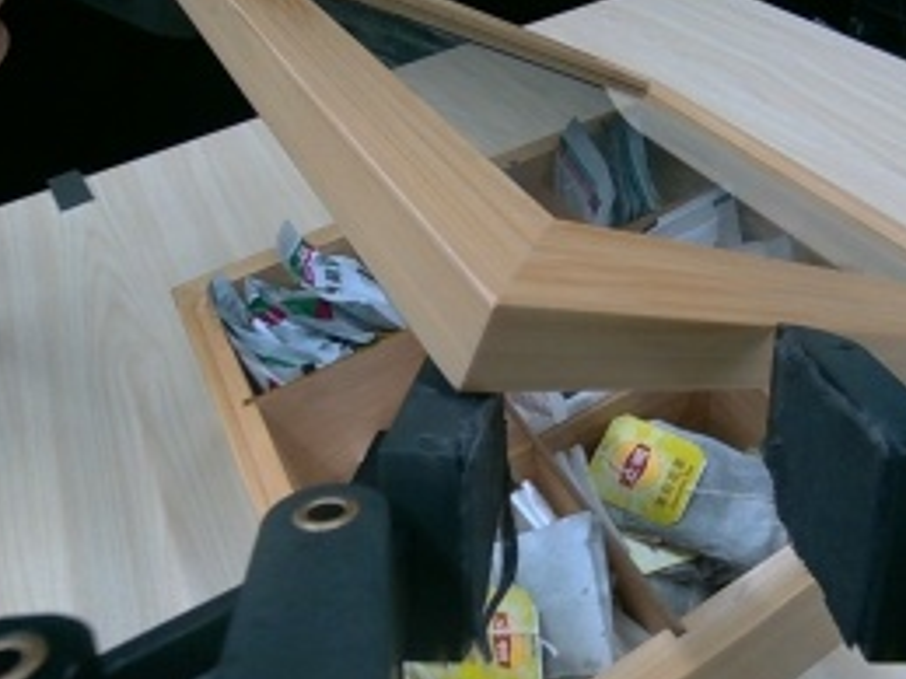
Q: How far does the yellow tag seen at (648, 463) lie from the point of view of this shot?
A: I'd estimate 23.5 cm.
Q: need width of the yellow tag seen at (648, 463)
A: Something like 3.2 cm.
